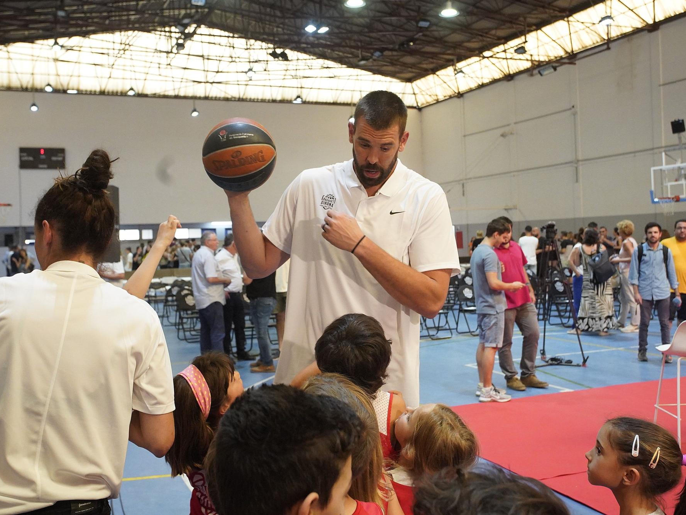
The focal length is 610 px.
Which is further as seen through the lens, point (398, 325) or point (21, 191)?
point (21, 191)

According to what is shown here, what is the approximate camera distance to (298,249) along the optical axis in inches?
83.0

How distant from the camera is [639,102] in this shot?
17117 mm

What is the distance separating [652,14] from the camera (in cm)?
1659

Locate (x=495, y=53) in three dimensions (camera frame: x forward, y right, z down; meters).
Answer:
(20.15, 5.06, -6.74)

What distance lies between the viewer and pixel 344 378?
1887mm

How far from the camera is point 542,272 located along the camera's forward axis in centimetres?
1002

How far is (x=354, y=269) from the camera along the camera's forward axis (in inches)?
81.1

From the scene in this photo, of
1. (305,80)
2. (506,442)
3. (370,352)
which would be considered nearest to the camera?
(370,352)

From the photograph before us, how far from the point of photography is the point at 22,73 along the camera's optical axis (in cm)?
2066

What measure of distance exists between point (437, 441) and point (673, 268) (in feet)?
22.6

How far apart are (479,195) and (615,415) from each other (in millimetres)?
18918

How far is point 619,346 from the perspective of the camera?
28.8ft

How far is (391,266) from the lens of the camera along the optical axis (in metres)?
1.87

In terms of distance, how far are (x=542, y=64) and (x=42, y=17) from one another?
1534cm

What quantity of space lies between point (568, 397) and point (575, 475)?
2.12 metres

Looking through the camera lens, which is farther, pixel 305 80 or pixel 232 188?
pixel 305 80

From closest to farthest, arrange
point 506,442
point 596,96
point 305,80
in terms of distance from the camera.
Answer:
1. point 506,442
2. point 596,96
3. point 305,80

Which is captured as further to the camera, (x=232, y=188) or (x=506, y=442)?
(x=506, y=442)

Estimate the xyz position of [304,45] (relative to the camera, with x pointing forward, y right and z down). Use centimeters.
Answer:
(2054, -130, -714)

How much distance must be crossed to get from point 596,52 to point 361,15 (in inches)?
282

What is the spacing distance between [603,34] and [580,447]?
16837 millimetres

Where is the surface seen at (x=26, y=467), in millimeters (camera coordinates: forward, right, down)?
(1455, -752, 500)
